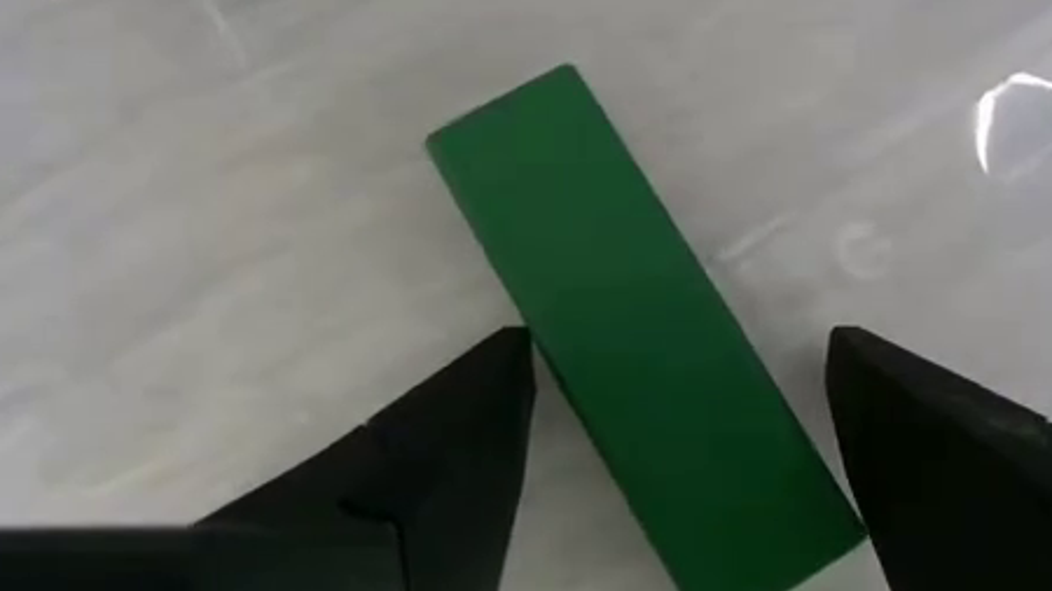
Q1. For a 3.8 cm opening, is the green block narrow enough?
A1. Yep.

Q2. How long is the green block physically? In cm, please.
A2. Around 6.7 cm.

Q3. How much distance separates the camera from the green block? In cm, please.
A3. Around 8.9 cm.

